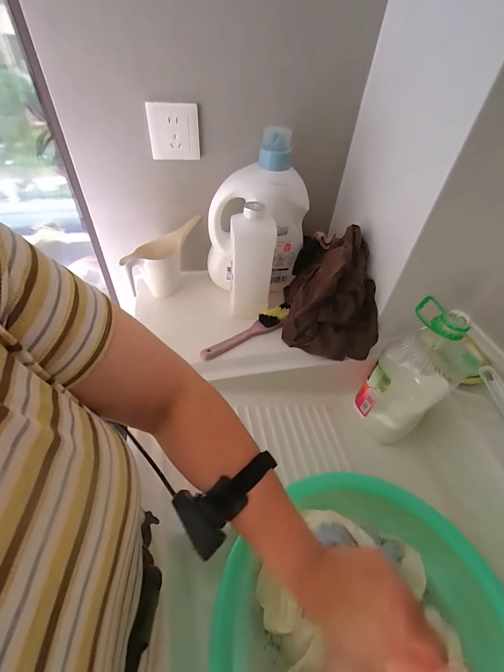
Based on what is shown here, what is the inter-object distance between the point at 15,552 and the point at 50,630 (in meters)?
0.045

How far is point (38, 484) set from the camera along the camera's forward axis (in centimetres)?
17.7

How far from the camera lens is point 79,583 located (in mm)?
180

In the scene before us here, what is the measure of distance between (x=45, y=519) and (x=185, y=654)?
33.2cm

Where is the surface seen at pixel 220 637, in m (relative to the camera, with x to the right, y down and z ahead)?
(-0.037, 0.355, 0.364)

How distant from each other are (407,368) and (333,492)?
0.759ft

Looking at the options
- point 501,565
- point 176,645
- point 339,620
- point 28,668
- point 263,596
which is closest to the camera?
point 28,668

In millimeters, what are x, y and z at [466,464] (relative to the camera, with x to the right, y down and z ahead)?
(360, 216, 519)

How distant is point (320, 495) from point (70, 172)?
71.0 cm

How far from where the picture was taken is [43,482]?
180 millimetres

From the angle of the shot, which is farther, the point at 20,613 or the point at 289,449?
the point at 289,449

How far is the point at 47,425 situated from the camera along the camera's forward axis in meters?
0.192

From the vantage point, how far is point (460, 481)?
523 mm

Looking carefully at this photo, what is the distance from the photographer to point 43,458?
0.598 feet

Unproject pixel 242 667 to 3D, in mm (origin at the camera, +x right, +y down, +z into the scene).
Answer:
(-12, 386, 359)

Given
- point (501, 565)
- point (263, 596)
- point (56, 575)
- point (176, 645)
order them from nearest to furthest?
point (56, 575)
point (176, 645)
point (263, 596)
point (501, 565)

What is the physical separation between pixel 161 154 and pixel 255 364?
0.426 meters

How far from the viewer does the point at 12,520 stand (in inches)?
6.33

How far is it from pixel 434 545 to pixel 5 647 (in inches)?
18.03

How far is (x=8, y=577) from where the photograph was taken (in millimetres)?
152

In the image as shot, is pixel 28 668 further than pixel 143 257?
No

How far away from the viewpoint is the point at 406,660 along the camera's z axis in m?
0.251

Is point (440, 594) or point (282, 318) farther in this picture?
point (282, 318)
